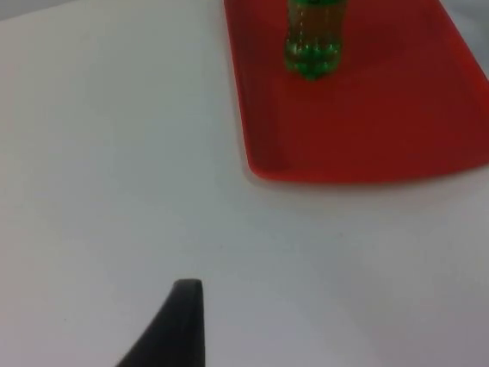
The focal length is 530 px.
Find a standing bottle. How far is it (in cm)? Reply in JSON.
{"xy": [315, 31], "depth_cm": 53.7}
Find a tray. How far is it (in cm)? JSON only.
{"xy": [368, 126], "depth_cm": 53.2}
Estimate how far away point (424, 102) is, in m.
0.549
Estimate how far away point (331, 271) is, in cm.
43.4
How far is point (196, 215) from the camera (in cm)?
47.7
